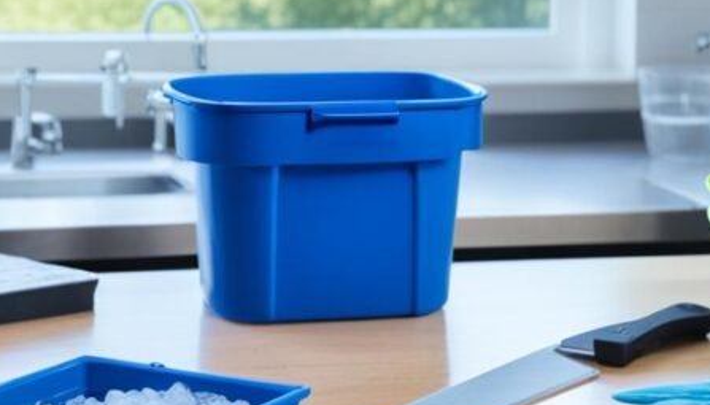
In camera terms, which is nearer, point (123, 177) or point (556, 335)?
point (556, 335)

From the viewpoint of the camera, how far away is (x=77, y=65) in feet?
10.8

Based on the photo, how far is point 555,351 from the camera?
1547 millimetres

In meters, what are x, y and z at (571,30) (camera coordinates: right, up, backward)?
(0.42, 0.34, -3.47)

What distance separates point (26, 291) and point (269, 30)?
1782 millimetres

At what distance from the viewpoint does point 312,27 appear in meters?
3.40

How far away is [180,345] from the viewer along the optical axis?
1.59m

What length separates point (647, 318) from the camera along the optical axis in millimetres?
1583

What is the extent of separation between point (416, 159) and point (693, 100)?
160 cm

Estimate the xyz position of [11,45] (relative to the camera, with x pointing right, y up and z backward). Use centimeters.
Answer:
(-63, 29, -327)

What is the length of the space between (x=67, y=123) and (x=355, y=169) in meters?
1.64

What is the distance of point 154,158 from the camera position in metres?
3.08

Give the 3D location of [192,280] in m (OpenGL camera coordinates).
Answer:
(-0.17, -0.08, -1.86)

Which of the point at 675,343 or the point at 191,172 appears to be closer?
the point at 675,343

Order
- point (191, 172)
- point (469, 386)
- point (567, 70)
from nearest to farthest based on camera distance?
1. point (469, 386)
2. point (191, 172)
3. point (567, 70)

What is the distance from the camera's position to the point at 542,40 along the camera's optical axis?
3.46 metres

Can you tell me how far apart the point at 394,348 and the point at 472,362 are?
8 centimetres

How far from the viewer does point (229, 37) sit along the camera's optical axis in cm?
334

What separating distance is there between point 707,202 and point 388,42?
91cm

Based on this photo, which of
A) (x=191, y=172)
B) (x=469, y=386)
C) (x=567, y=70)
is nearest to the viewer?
(x=469, y=386)

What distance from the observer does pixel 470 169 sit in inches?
118

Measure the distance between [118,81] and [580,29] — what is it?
0.95 meters

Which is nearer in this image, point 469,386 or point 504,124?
point 469,386
